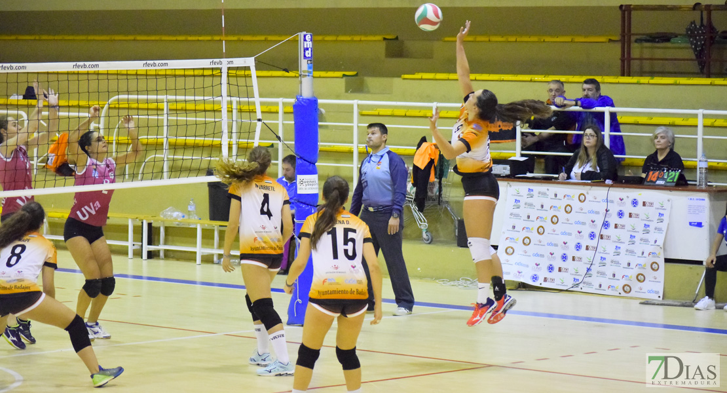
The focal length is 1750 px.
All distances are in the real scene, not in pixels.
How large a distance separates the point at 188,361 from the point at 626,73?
14.1m

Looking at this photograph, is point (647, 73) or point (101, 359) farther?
point (647, 73)

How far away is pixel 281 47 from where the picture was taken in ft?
114

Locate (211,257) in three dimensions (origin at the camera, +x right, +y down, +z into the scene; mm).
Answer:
(-2375, 959, 27344)

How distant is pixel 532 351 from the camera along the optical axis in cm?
1489

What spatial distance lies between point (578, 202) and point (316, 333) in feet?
36.1

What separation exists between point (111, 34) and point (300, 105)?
73.0 feet

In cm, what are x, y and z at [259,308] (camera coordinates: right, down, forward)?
(-76, 82, 1278)

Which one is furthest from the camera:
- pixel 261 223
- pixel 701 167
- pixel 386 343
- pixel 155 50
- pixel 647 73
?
pixel 155 50

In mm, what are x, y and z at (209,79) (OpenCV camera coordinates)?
(-2759, -2100, 31359)

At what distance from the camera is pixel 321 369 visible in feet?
44.0

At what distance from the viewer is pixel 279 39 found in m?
34.1

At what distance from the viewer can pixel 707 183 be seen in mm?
20000

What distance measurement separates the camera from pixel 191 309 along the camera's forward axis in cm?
1889

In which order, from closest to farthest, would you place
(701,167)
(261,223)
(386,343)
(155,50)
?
(261,223)
(386,343)
(701,167)
(155,50)

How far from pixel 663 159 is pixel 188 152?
442 inches

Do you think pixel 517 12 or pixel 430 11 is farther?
pixel 517 12

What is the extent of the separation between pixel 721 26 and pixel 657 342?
13065 mm

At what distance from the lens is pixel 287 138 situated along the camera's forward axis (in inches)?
1129

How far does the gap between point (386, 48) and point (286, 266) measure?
29.9 feet

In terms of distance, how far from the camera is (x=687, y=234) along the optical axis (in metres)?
19.8

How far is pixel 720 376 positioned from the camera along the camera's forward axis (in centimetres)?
1287

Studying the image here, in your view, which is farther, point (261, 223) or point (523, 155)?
point (523, 155)
